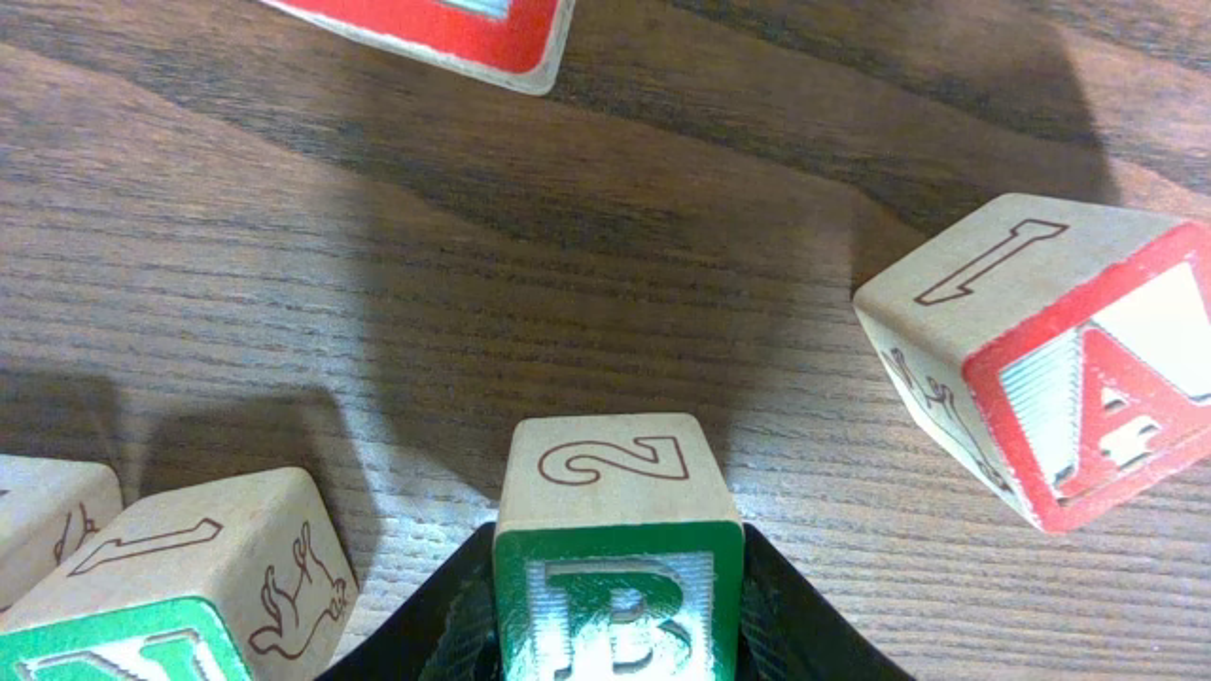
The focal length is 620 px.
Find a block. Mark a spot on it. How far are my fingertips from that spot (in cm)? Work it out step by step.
Where the fingertips would meet: at (603, 558), depth: about 9.5 cm
Block: at (619, 536), depth: about 7.3 cm
Ahead = object depth - fingertip depth = 7.3 - 9.5 = -2.2 cm
Right of the fingertips: about 0.2 cm
Down from the fingertips: about -1.1 cm
Distance = sqrt(ahead^2 + right^2 + down^2) = sqrt((-2.2)^2 + 0.2^2 + (-1.1)^2) = 2.5 cm
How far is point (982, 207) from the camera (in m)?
0.092
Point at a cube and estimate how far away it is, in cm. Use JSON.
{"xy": [203, 593], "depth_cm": 7.4}
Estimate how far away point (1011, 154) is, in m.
0.091
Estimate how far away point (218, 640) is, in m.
0.074
